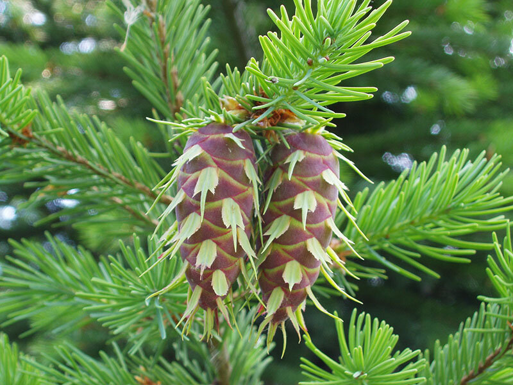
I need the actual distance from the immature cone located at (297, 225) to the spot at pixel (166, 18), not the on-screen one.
The immature cone located at (297, 225) and the spot at pixel (166, 18) sit about 4.7in from each other.
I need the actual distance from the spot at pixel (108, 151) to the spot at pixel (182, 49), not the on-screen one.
The spot at pixel (108, 151) and the spot at pixel (182, 49) sit about 2.1in from each other.
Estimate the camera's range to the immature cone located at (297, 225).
Seen from the camera, the immature cone located at (297, 225) lies at a depth of 7.2in.
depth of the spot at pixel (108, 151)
The spot at pixel (108, 151) sits 10.0in from the camera.
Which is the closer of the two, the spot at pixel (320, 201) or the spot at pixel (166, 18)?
Of the spot at pixel (320, 201) and the spot at pixel (166, 18), the lower depth value goes to the spot at pixel (320, 201).
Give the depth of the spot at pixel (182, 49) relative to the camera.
The spot at pixel (182, 49) lies at roughly 10.1in from the camera.
